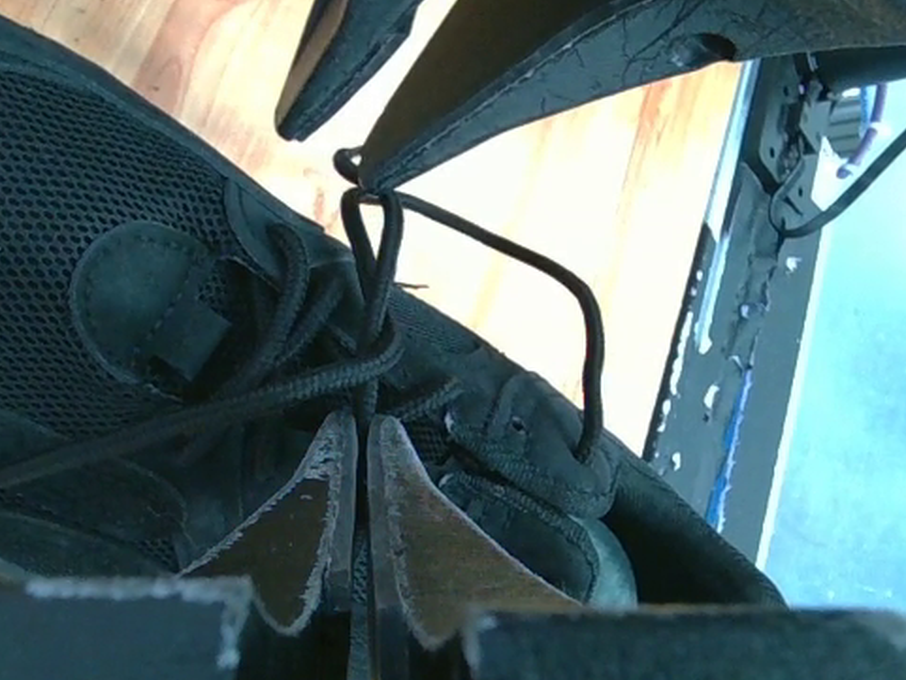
**Does the ray from the fingers go within 0.03 m of the shoe located at (48, 332)? Return a boolean.**
False

